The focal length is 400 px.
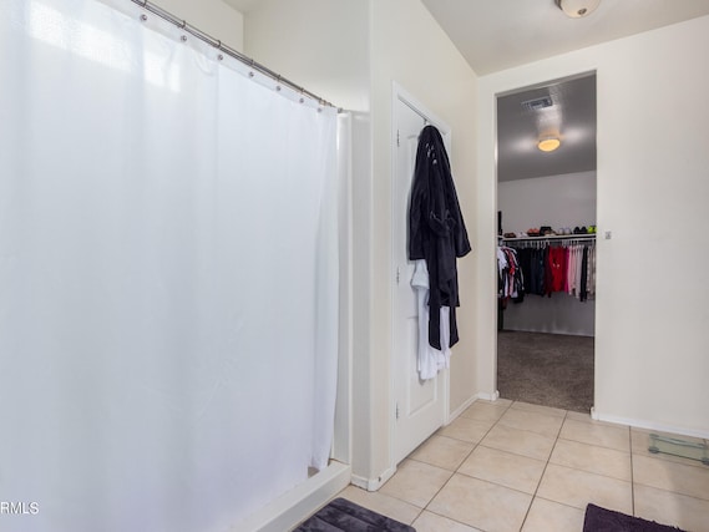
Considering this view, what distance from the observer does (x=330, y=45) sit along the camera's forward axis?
1961 mm

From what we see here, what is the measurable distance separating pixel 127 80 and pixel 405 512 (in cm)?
191

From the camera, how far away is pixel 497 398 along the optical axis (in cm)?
318

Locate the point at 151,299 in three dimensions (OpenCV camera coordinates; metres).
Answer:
(-0.62, 0.10, 1.20)

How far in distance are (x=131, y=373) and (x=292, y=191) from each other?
91cm

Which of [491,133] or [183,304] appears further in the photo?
[491,133]

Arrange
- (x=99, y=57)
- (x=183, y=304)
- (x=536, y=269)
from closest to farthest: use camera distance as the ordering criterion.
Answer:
(x=99, y=57)
(x=183, y=304)
(x=536, y=269)

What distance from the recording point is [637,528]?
1571mm

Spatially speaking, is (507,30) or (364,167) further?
(507,30)

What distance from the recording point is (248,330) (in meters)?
1.51

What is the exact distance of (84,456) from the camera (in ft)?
3.50

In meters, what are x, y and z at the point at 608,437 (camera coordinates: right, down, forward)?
(1.56, 1.06, 2.45)

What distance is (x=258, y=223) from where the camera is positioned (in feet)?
5.06

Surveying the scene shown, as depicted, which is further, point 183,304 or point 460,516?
point 460,516

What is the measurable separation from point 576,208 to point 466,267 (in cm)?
406

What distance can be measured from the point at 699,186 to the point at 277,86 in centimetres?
259

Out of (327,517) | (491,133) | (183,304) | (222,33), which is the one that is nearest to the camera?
(183,304)

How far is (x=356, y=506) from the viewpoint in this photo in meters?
1.72

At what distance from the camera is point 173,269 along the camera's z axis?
126 cm

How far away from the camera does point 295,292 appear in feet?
5.63

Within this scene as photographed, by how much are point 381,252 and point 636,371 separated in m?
2.01

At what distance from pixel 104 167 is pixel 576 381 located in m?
3.92

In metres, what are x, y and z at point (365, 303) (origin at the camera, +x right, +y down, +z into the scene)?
(0.05, 0.18, 1.87)
